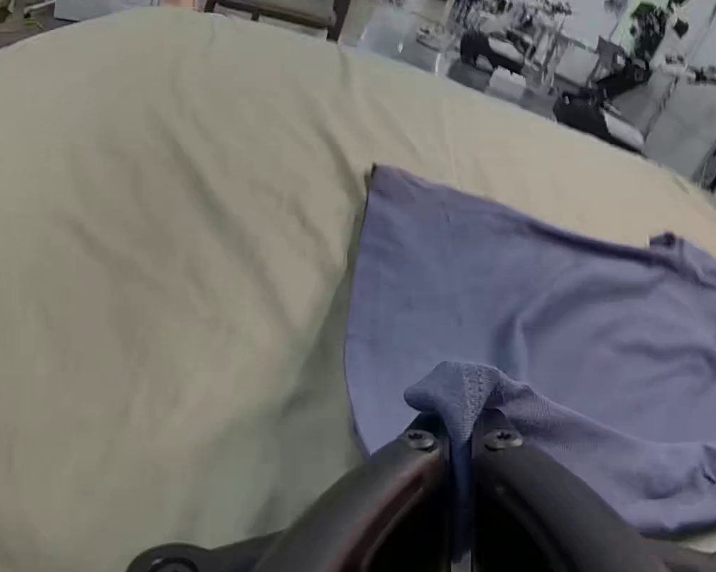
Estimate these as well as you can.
* **further back: point [622, 409] or point [380, 26]:** point [380, 26]
* **further back: point [619, 380] or point [318, 172]:** point [318, 172]
* **further back: point [172, 157] or point [354, 398]:** point [172, 157]
* **point [610, 80] observed depth:** 218.7 cm
* **line length point [622, 409] to point [610, 80]:** 288.1 cm
* **3D dist point [354, 398] to point [172, 157]:** 31.8 cm
